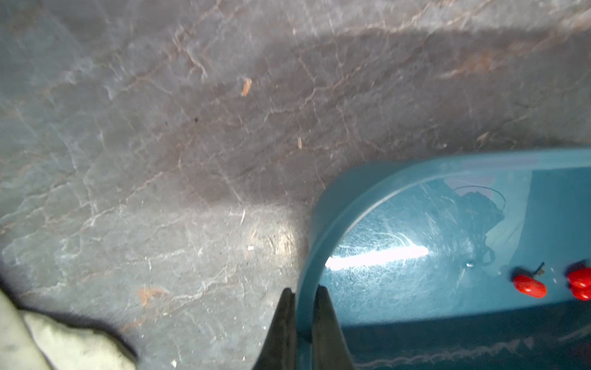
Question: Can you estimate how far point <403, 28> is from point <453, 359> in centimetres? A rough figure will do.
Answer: 21

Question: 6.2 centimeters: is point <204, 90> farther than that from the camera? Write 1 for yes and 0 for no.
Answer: 1

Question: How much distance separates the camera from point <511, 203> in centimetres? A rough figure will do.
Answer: 13

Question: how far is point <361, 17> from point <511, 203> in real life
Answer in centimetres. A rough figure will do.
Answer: 14

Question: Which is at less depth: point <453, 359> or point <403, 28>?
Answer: point <403, 28>

